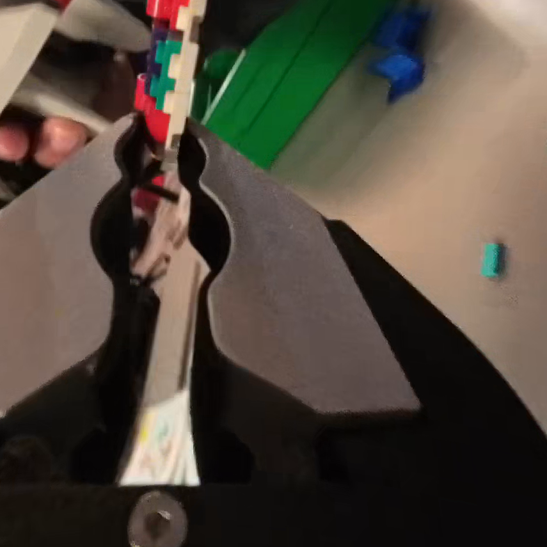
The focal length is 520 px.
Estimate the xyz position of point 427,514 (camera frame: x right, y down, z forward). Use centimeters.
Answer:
(1.5, 2.4, 6.5)

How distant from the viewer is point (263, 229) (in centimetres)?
9.6

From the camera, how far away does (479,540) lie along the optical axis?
6.4 centimetres

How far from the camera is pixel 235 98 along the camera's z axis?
1.732ft

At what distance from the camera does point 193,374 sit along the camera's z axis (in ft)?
1.928

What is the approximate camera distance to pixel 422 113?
1.225ft

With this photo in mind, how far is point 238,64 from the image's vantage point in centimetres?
49.4

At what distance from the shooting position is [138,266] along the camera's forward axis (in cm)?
124.3

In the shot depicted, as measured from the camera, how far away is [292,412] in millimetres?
71

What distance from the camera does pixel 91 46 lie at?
181 mm
